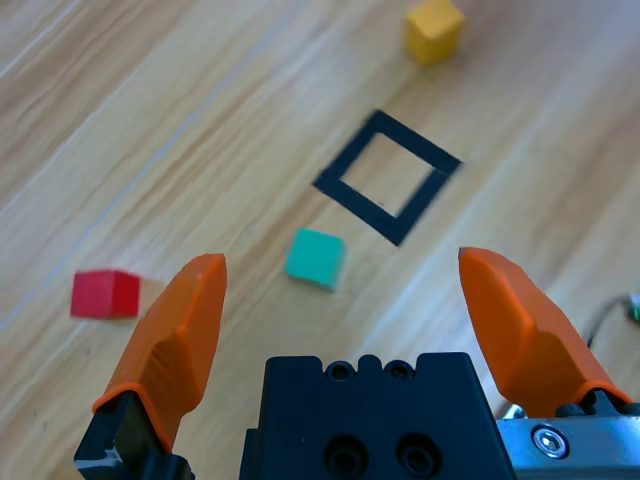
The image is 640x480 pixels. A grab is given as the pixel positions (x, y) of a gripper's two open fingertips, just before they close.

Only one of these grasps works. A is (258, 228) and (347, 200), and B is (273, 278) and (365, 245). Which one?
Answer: B

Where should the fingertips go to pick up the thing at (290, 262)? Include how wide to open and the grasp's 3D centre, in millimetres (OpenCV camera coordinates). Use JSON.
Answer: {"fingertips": [[286, 254], [354, 274]], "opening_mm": 64, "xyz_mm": [1, 18, 346]}

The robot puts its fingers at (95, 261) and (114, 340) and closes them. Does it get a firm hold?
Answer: Yes

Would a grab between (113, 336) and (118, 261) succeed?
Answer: Yes

